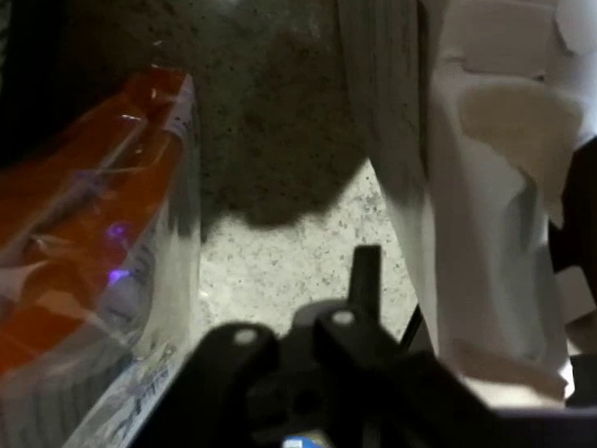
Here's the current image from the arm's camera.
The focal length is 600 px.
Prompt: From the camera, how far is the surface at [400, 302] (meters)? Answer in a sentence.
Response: The depth of the surface at [400, 302] is 0.530 meters.

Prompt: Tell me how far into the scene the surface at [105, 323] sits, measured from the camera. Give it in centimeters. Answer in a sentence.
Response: Measured from the camera, the surface at [105, 323] is 24.9 centimeters away.

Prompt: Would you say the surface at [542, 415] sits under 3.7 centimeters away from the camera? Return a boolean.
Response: false

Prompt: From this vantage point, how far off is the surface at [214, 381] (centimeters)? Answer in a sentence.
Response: From the lens, the surface at [214, 381] is about 10.4 centimeters away.

